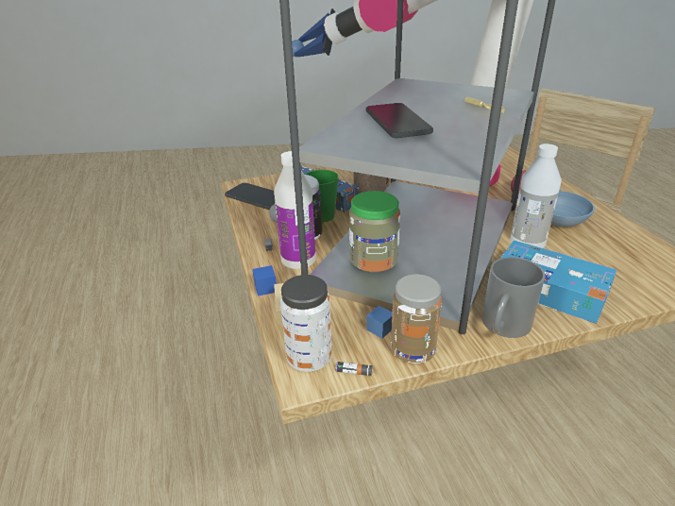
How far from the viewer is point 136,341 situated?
82.39 inches

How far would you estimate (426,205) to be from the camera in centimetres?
106.4

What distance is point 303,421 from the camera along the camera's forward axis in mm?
1734

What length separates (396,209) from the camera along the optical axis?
0.819 metres

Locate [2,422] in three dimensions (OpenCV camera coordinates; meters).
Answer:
(-1.177, 0.596, 1.762)

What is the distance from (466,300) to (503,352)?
0.305 ft

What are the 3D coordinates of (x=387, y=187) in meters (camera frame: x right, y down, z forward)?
(0.113, -0.148, 1.140)

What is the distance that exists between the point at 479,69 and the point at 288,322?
718 mm

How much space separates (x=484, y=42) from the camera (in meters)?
1.028

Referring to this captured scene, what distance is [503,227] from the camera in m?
0.992

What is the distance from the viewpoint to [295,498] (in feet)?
4.921

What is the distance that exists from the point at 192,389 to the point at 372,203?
4.390 ft

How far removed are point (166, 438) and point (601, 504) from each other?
137.2 centimetres

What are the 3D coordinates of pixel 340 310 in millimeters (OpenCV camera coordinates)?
(5, 92, 812)

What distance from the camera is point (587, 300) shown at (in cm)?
75.9

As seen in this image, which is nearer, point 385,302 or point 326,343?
point 326,343

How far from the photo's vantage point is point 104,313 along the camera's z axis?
88.46 inches

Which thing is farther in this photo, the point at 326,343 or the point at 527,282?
the point at 527,282

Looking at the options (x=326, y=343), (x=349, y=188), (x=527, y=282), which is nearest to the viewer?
(x=326, y=343)

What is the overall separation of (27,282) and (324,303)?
2349 mm

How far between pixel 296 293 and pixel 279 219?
254mm

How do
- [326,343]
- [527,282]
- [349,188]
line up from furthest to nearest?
[349,188], [527,282], [326,343]
